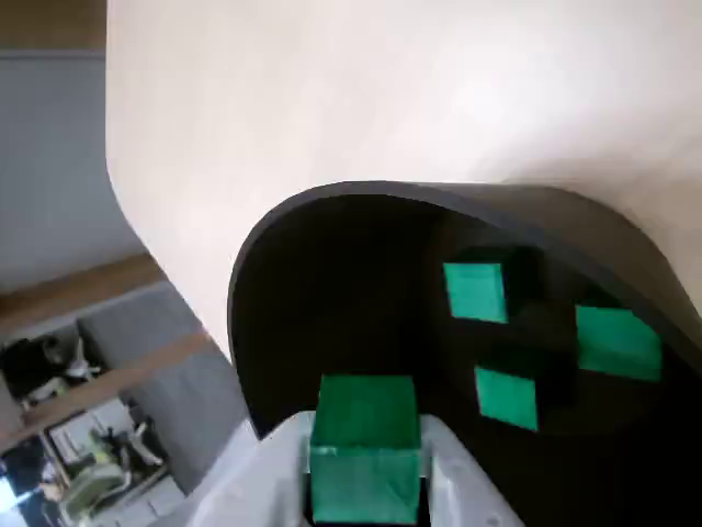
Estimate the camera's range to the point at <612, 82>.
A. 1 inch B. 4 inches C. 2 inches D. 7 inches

B

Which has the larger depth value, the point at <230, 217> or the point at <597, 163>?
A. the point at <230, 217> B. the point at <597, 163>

A

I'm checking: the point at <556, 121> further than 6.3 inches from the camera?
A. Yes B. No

B

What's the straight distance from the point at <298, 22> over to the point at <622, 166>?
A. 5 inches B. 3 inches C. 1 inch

A

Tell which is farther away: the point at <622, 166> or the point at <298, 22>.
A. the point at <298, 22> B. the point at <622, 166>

A

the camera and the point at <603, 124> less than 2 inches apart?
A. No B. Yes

A

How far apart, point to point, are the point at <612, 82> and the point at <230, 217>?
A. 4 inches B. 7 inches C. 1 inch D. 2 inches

B

